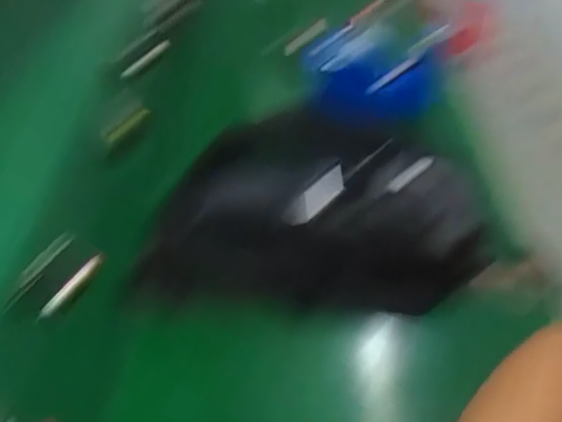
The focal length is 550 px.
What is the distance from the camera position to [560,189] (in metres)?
1.68

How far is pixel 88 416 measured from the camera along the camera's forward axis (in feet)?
1.44

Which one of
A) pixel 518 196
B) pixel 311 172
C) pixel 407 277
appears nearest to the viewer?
pixel 407 277

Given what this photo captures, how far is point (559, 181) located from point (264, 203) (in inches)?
58.50

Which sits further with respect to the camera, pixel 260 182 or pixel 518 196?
pixel 518 196

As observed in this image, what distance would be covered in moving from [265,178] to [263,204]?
27 millimetres

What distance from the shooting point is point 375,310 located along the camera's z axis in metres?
0.44

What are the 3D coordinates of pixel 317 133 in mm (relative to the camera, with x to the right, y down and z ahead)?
(34, -71, 504)

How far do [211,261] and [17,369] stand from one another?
0.17m

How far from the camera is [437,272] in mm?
432

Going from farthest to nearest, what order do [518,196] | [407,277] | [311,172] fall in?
[518,196] > [311,172] > [407,277]

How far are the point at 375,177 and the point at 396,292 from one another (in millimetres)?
101

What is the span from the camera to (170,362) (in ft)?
1.50

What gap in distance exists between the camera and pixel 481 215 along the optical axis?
1.475 feet

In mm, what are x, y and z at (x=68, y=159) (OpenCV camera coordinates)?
(-290, -70, 754)

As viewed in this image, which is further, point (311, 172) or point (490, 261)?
point (311, 172)

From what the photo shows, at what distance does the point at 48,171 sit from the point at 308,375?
0.51m

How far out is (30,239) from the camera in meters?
0.77

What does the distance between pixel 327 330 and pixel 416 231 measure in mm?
106

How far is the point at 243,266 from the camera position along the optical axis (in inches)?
17.81

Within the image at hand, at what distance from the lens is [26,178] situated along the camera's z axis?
0.77 meters

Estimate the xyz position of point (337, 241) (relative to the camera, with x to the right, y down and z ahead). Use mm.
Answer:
(45, 24, 438)

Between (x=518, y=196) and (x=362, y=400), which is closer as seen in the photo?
(x=362, y=400)
